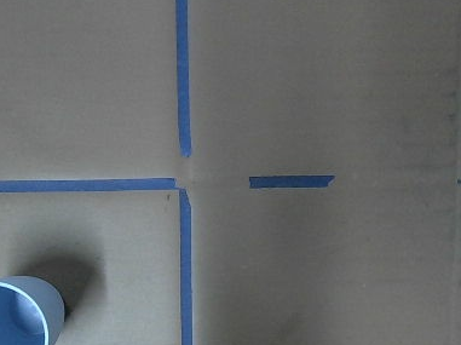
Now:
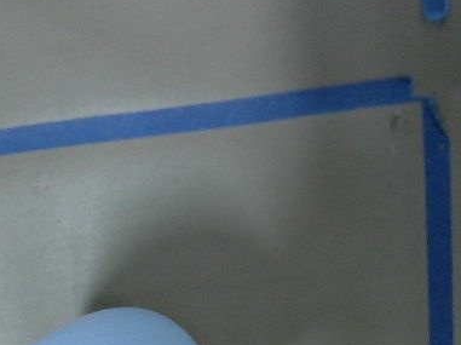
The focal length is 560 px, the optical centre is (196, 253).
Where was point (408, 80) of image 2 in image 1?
[173, 179]
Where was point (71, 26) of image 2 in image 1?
[28, 140]
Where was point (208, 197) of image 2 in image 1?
[82, 222]
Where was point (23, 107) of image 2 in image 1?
[2, 172]
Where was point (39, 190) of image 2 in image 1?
[4, 210]
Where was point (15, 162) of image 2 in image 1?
out of view
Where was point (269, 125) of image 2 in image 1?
[111, 192]
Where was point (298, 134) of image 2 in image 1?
[124, 198]
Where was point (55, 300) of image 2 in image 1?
[5, 263]
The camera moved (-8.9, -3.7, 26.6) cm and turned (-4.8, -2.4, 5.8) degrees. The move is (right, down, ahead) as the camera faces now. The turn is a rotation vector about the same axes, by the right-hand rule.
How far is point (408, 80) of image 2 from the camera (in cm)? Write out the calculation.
In image 1: (173, 179)
Lens distortion: small
Without the rotation = (173, 179) rotated by (4.8, 2.4, -5.8) degrees = (186, 132)
Parallax in x = 186 - 408 = -222 px
Pixels from centre = 186 - 196 = -10 px
Depth = (focal length × move right - pixels from centre × move ahead) / parallax = (560 × (-8.9) - (-10) × 26.6) / (-222) = (-4984 - (-266)) / (-222) = -4718 / (-222) = 21.3 cm
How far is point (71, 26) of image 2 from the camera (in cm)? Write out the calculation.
In image 1: (28, 140)
Lens distortion: small
Without the rotation = (28, 140) rotated by (4.8, 2.4, -5.8) degrees = (37, 109)
Parallax in y = 109 - 26 = 83 px
Pixels from centre = 109 - 253 = -144 px
Depth = (focal length × move down - pixels from centre × move ahead) / parallax = (560 × (-3.7) - (-144) × 26.6) / 83 = (-2072 - (-3830.4)) / 83 = 1758.4 / 83 = 21.2 cm
